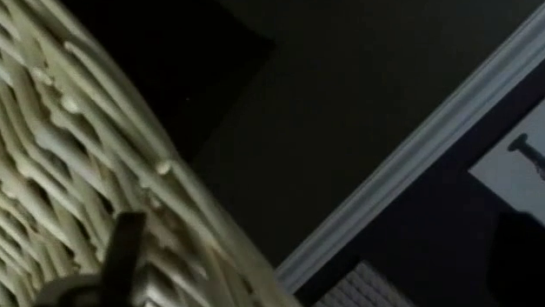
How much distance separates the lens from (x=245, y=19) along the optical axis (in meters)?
1.752

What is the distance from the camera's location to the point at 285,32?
67.27 inches

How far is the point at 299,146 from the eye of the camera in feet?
5.932

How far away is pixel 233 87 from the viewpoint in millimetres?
1701

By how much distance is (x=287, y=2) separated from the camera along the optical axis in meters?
1.675

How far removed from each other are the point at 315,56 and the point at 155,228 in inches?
61.35

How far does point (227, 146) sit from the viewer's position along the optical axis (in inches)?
76.03

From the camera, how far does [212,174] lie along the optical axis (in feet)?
6.539

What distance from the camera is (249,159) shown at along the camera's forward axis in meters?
1.909

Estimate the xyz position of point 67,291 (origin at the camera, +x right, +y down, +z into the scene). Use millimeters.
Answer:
(-37, 25, 112)

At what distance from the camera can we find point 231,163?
194.7cm

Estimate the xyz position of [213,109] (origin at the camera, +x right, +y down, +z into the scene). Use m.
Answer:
(-0.157, -0.116, 1.671)

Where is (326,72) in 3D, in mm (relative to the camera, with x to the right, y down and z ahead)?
(136, -210, 1688)
